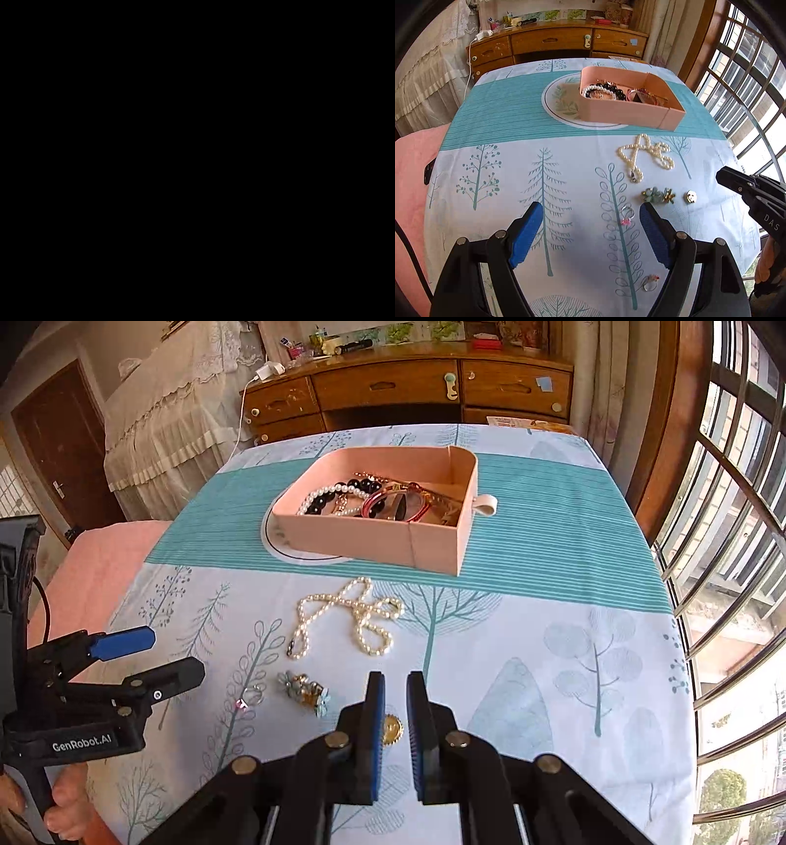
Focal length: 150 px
line length the flower brooch at pixel (658, 194) to the gold button at pixel (691, 196): 66 mm
line length the point at (581, 202) to the pink box at pixel (629, 112): 149 mm
line length the point at (691, 205) to the point at (463, 144): 384 mm
line length the point at (558, 48) to the point at (706, 111): 842 mm
line length the point at (706, 200) to the point at (602, 229): 174 mm
